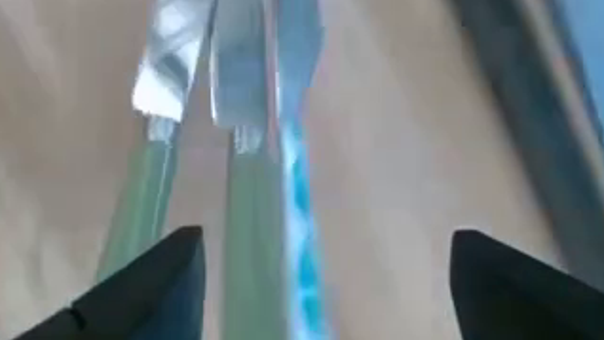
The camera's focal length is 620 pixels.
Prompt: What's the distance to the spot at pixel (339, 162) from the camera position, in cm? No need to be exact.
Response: ~25 centimeters.

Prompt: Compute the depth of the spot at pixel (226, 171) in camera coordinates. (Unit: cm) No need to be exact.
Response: ~24 centimeters.

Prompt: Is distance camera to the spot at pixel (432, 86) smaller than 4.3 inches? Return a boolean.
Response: False

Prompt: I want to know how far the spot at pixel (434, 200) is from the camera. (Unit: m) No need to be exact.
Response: ~0.26 meters.

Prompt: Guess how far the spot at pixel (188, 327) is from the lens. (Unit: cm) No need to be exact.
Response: ~9 centimeters.

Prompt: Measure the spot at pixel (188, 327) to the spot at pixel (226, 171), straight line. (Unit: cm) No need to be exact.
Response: ~15 centimeters.

